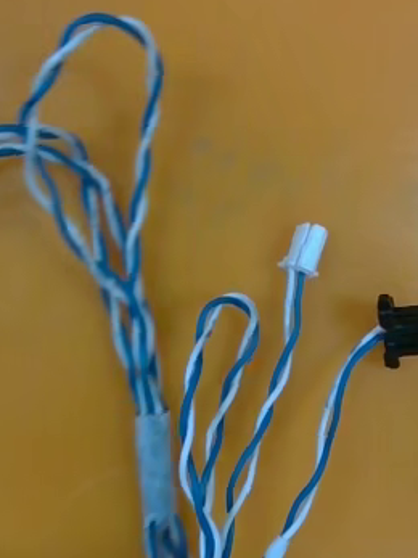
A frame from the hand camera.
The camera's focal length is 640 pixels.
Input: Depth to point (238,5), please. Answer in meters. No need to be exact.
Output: 0.11m
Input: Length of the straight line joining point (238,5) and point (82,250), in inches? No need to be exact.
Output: 2in
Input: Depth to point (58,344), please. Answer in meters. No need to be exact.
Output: 0.11m
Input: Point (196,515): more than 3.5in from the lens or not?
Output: yes
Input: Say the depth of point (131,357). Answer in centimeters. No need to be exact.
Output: 11cm
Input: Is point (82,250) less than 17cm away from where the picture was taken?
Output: yes
